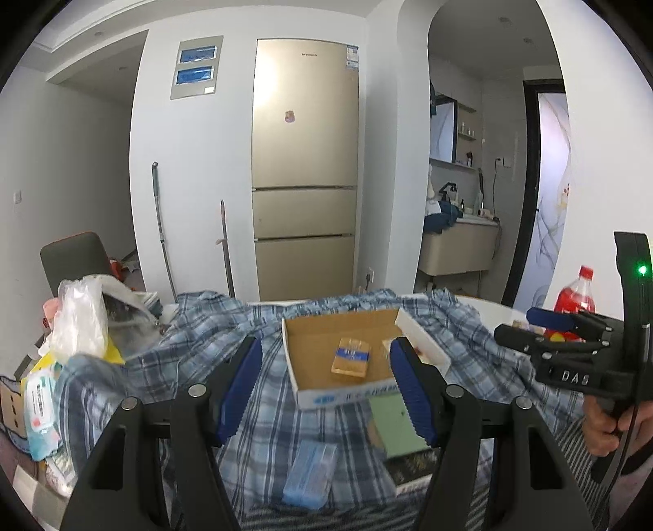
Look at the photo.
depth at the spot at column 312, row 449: 22.5 cm
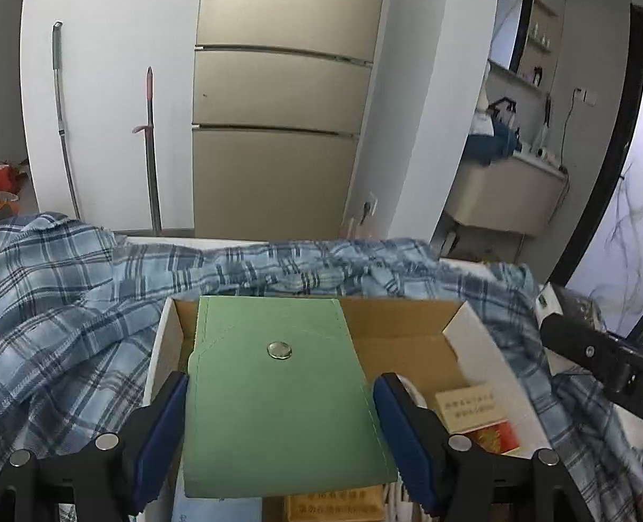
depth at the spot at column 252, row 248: 33.1 cm
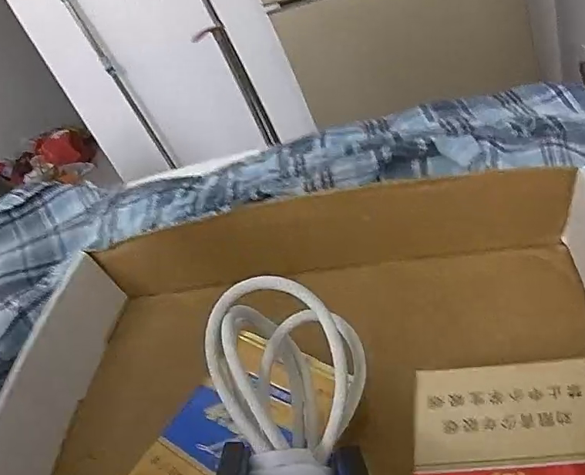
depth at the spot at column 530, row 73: 90.2 cm
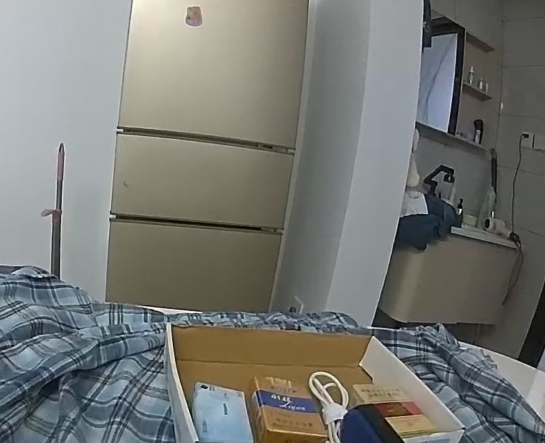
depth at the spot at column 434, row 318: 173.8 cm
